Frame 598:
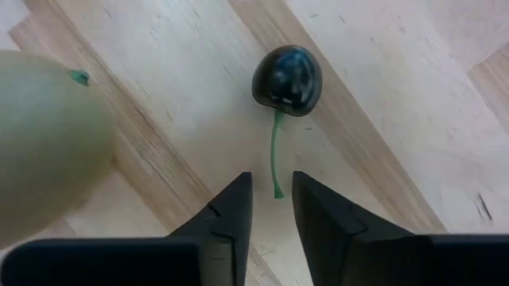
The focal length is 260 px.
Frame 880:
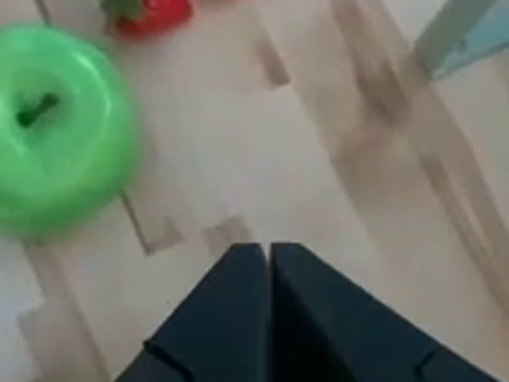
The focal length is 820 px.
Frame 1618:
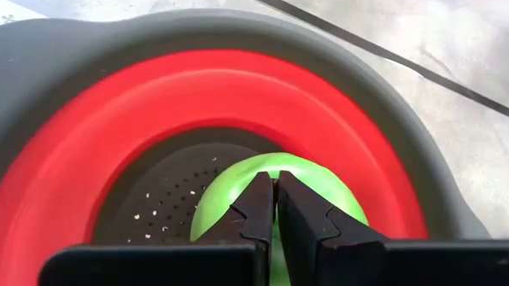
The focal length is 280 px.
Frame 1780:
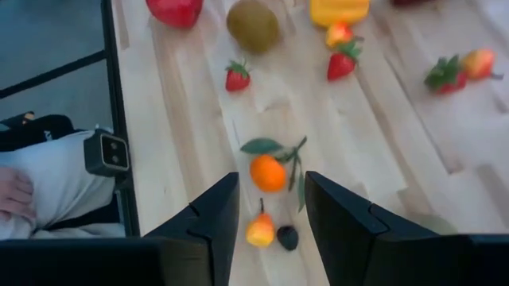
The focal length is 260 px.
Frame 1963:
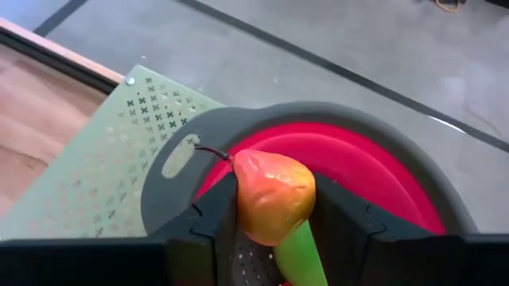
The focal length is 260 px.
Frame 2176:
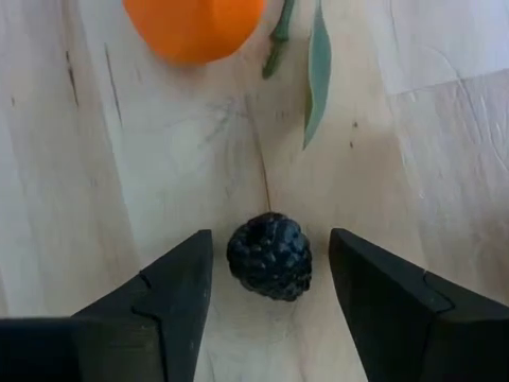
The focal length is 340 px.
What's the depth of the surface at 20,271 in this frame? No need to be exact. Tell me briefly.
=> Approximately 107 mm.
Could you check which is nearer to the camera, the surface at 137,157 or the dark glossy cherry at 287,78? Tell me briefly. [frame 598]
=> I'd say the dark glossy cherry at 287,78.
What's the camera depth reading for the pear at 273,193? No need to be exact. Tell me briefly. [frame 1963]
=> Looks like 88 mm.
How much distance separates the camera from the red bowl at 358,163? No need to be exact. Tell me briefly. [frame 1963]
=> The camera is 218 mm from the red bowl at 358,163.
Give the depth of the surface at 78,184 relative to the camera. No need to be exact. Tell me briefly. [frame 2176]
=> Its depth is about 108 mm.
